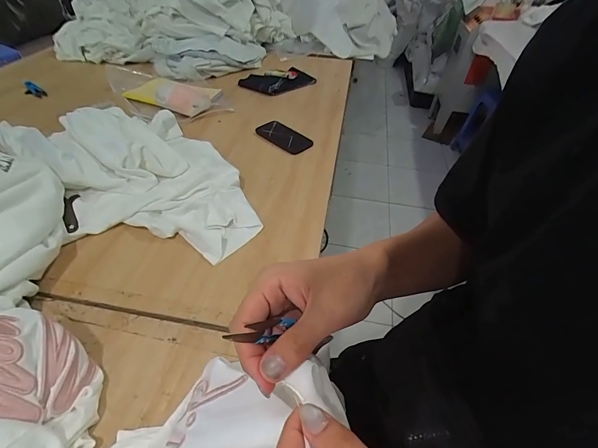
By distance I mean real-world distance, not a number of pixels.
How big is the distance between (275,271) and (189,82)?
104.2 cm

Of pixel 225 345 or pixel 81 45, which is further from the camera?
pixel 81 45

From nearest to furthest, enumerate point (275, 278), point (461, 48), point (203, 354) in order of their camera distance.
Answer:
1. point (275, 278)
2. point (203, 354)
3. point (461, 48)

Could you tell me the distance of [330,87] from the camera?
3.638ft

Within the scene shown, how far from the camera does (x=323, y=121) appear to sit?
96.6cm

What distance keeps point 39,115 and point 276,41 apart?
896 millimetres

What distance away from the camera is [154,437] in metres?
0.358

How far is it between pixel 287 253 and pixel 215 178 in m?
0.233

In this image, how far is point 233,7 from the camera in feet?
3.754

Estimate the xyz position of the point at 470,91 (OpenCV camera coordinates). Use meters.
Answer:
(1.227, -0.953, 2.335)

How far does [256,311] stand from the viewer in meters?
0.249

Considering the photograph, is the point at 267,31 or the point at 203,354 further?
the point at 267,31

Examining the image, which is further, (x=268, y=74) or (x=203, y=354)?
(x=268, y=74)

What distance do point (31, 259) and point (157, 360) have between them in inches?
9.76

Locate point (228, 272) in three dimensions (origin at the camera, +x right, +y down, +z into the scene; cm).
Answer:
(-11.7, 8.2, 54.6)

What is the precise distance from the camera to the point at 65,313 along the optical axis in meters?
0.484

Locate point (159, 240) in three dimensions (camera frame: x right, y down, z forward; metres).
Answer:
(-0.252, 0.030, 0.587)

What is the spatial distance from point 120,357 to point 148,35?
4.031 ft

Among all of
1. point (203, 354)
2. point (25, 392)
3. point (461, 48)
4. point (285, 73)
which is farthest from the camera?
point (461, 48)

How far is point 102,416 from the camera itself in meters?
0.388

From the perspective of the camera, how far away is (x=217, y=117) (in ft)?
3.075

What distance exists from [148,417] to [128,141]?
52.4cm

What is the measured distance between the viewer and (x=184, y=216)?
61.1 cm
